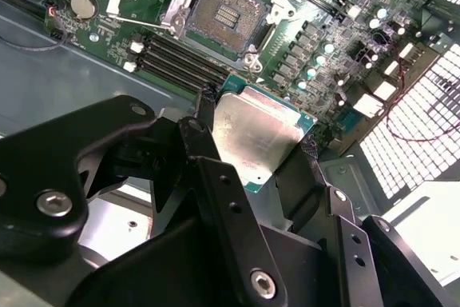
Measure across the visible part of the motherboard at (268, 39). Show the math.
Physical size ≈ 31.0 cm
Endpoints: (70, 39), (415, 39)
Apparent size = 415 - 70 = 345 px
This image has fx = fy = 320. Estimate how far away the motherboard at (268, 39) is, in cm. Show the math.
Distance = focal length · physical size / apparent size = 320 · 31.0 / 345 = 28.8 cm
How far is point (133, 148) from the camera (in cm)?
10.2
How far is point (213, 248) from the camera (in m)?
0.071
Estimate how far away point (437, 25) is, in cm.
26.4
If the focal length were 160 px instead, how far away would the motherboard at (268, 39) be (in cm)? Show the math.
Distance = focal length · physical size / apparent size = 160 · 31.0 / 345 = 14.4 cm
